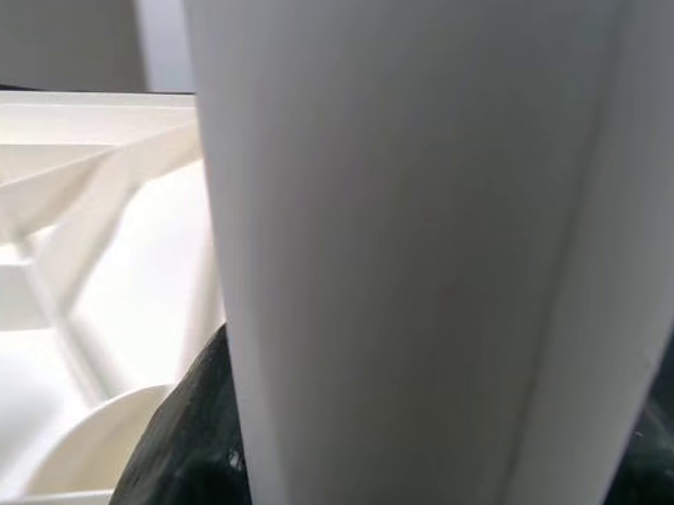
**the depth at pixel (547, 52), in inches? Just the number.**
1.7

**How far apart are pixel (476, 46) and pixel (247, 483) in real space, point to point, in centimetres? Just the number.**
5.4

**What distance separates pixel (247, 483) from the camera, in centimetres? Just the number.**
6.1

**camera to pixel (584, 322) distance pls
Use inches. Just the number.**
2.2

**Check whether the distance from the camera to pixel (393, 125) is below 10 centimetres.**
Yes

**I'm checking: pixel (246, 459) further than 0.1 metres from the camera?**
No

